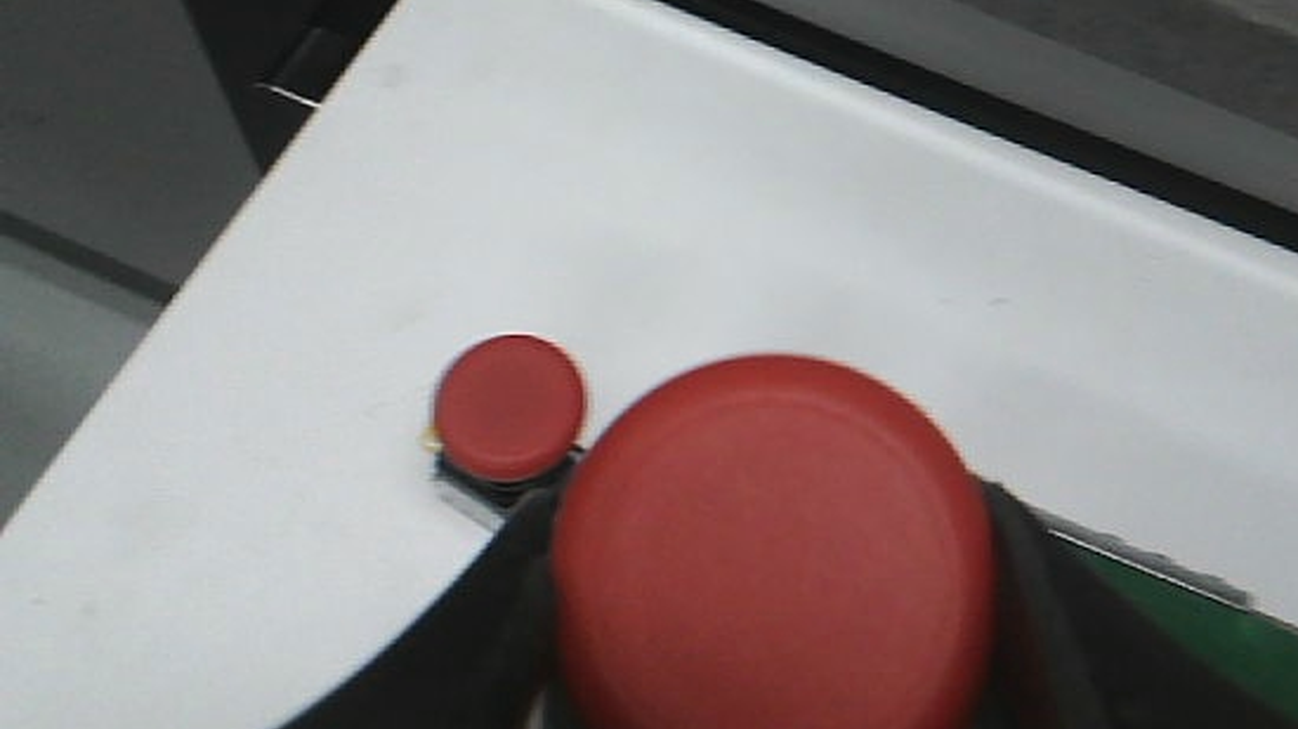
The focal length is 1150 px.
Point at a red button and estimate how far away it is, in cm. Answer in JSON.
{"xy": [772, 550], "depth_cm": 10.2}
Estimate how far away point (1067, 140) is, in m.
0.429
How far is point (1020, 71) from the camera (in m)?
0.410
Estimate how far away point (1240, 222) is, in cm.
42.8
